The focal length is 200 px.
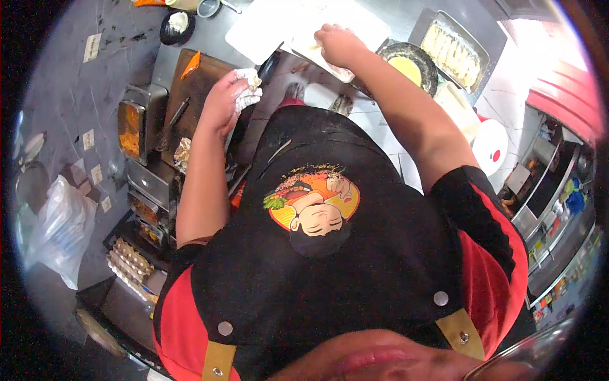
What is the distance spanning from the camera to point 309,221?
215mm

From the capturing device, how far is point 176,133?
63.3cm

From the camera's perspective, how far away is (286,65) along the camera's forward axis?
3.989 ft

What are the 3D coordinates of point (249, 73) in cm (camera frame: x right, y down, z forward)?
(-11.9, -22.0, 32.4)

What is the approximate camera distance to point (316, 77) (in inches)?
48.91

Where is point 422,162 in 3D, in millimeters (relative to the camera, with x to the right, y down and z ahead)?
(187, -39, 287)

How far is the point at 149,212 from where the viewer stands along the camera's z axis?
0.737 m

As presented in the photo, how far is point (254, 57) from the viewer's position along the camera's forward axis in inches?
19.36

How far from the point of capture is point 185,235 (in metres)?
0.333

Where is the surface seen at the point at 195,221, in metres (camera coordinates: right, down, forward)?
(-0.230, 0.071, 0.337)

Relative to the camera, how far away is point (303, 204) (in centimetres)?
23.2

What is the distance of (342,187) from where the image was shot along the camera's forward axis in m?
0.253

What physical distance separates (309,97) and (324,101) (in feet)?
0.361
